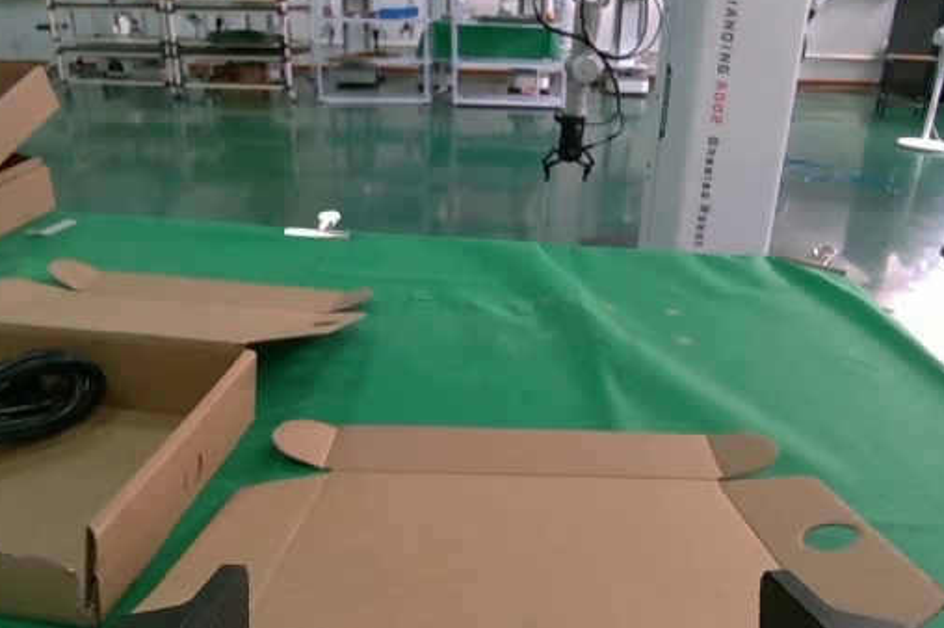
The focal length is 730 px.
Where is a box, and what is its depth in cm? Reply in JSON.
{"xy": [537, 569], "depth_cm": 32.1}
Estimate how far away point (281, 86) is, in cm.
530.9
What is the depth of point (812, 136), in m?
4.46
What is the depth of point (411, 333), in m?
0.59
